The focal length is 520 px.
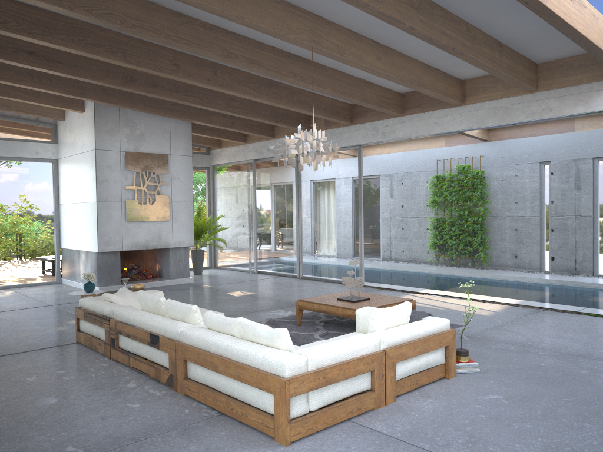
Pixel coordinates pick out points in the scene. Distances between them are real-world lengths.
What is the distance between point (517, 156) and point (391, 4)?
8001mm

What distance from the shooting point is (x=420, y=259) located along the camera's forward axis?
14097mm

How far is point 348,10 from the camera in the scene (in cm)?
597

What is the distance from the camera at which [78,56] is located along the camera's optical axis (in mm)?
7714

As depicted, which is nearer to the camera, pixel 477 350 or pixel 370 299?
pixel 477 350

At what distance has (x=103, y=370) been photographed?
4932 millimetres

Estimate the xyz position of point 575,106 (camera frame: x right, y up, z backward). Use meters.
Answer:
(3.71, 1.62, -7.06)

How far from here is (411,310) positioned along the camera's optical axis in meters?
4.81

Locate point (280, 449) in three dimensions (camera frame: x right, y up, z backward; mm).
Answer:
(-129, -1385, -3227)

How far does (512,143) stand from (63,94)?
950cm

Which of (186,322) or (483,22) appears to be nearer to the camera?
(186,322)

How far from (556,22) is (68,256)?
9.81 meters

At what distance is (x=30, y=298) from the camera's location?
928 cm

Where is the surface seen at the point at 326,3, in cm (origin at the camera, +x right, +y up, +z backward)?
(28, 248, -583)

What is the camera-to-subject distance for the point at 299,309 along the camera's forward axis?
261 inches

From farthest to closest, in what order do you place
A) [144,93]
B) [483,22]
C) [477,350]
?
[144,93]
[483,22]
[477,350]

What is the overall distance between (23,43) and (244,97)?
320cm

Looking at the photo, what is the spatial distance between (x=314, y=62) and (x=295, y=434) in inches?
227

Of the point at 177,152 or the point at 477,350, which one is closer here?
the point at 477,350

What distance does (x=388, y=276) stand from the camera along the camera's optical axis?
12.1 metres

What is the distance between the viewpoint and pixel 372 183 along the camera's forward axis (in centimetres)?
1534

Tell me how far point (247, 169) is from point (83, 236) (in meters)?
4.16

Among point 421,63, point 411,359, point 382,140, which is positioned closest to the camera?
point 411,359
